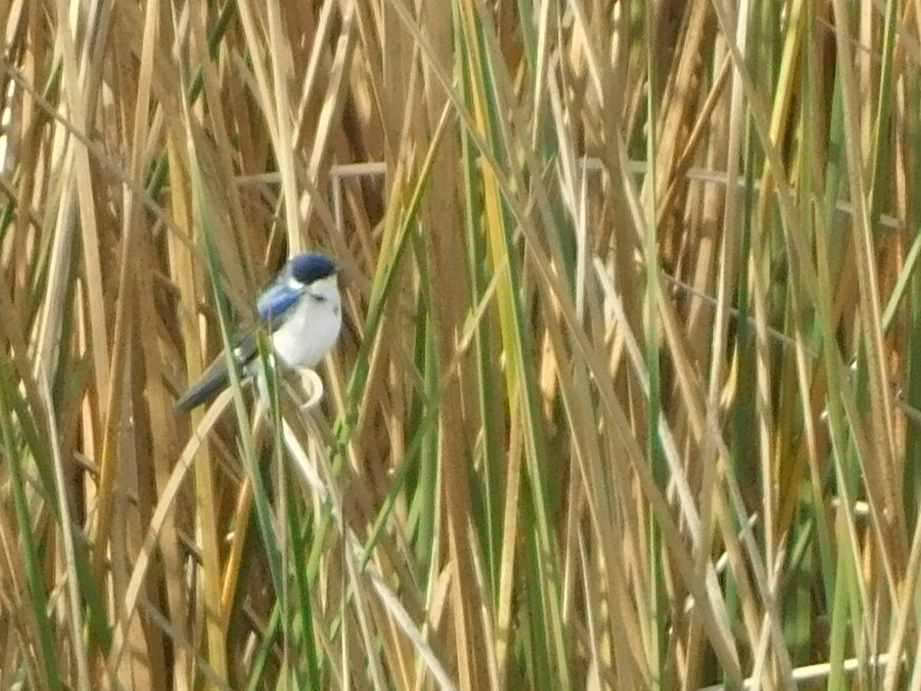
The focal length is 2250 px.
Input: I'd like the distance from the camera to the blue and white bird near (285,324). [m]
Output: 1.4
